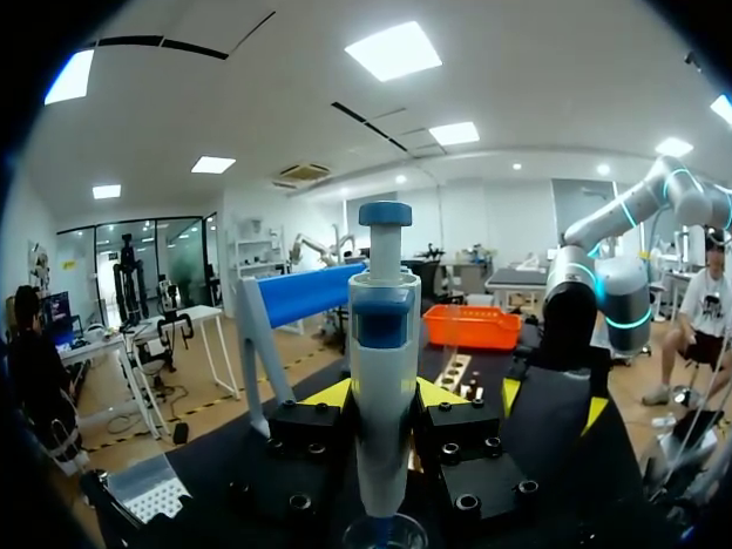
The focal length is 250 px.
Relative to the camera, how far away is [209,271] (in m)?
5.133

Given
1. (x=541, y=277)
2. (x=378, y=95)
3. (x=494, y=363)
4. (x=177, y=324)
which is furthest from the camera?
(x=378, y=95)

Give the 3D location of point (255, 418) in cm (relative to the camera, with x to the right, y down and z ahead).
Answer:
(-19.8, 24.6, 35.1)

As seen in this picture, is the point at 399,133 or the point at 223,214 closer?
the point at 399,133

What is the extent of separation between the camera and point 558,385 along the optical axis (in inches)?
14.64

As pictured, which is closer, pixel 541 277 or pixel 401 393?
pixel 401 393

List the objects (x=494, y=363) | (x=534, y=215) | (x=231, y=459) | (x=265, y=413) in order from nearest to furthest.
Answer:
(x=231, y=459), (x=265, y=413), (x=494, y=363), (x=534, y=215)

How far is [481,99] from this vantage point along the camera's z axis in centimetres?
193.9

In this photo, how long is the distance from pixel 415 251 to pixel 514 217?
2.381 meters

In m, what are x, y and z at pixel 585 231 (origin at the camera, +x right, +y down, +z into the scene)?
(0.615, -0.133, 0.492)

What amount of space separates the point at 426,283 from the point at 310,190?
3968mm

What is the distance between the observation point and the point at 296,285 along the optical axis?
1.169 feet

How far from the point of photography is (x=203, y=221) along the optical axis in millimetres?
4990

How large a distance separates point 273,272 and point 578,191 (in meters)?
6.800

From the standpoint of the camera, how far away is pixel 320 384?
530 mm

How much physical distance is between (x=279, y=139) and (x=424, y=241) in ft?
12.600

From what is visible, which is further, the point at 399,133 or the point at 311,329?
the point at 311,329

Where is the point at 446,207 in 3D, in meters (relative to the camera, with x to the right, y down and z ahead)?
(1.755, -1.509, 5.178)

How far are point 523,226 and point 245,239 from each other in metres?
5.589

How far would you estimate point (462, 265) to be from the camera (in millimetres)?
3946

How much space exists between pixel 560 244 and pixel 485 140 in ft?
9.015

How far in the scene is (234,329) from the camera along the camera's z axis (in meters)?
3.633

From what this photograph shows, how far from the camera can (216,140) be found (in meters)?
2.367
